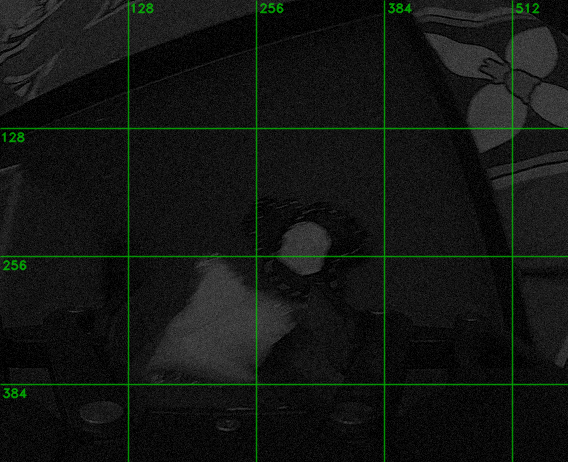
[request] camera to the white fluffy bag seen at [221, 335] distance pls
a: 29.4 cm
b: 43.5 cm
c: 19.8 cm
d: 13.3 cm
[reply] c
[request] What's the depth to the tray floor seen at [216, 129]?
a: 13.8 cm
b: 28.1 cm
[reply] b
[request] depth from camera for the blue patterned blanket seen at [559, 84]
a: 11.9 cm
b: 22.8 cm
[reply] b
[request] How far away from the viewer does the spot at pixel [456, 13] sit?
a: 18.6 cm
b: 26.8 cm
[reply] b
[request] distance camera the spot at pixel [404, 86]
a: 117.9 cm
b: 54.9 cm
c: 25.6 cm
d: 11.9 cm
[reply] c
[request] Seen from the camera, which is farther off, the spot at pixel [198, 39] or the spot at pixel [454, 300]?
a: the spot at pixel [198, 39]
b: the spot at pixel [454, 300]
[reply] a
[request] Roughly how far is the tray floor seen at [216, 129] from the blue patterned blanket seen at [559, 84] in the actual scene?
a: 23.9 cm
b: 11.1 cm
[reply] a
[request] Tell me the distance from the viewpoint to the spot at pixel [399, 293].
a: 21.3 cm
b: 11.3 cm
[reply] a
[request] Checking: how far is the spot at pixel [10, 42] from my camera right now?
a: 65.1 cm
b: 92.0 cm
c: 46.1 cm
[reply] c
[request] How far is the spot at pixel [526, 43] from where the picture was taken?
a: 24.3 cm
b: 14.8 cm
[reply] a
